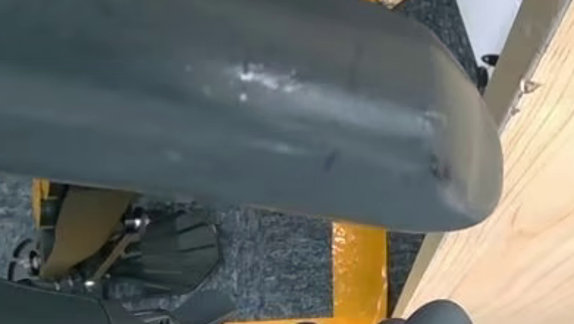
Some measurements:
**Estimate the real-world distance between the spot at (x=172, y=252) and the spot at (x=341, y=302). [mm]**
My estimate is 179 mm.

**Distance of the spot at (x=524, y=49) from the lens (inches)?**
I'd estimate 4.5 in.

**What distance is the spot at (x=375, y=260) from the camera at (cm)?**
The spot at (x=375, y=260) sits about 64.5 cm away.

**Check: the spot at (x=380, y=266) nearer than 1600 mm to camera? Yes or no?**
Yes

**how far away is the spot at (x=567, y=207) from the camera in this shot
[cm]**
It's 18.1 cm away.

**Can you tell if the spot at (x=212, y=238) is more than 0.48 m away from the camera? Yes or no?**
Yes

